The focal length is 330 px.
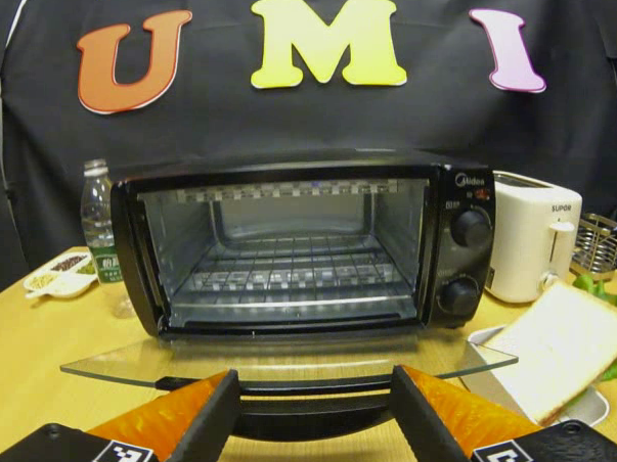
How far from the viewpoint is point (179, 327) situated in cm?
30.4

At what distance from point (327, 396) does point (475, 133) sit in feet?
2.396

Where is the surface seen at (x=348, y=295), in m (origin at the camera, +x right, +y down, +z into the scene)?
(0.041, 0.076, 0.330)

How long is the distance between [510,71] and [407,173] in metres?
0.668

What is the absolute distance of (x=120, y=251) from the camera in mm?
270

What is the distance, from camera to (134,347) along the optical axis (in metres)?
0.310

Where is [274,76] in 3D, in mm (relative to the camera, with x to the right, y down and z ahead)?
(-77, -391, 649)

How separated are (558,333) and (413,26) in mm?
757

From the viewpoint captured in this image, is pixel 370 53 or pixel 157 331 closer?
pixel 157 331

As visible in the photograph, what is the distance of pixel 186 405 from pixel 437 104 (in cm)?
75.1

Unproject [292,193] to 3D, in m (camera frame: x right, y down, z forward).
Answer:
(-0.013, -0.033, 0.254)

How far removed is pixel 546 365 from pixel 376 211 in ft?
1.107

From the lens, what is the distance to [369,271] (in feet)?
1.236

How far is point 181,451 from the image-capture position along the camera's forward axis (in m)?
0.073

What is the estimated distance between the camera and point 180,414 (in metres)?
0.097

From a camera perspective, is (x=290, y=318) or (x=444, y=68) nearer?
(x=290, y=318)

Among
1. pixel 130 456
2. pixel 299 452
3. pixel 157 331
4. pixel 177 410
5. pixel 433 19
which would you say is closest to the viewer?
pixel 130 456

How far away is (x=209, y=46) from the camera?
619 mm

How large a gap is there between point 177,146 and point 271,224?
1.166 ft

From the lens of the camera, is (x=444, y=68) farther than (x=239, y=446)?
Yes

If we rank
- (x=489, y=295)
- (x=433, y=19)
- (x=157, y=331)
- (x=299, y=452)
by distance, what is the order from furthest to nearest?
(x=433, y=19)
(x=489, y=295)
(x=157, y=331)
(x=299, y=452)

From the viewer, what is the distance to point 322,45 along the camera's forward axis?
2.068 feet

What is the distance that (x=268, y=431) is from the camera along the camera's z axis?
0.130 meters
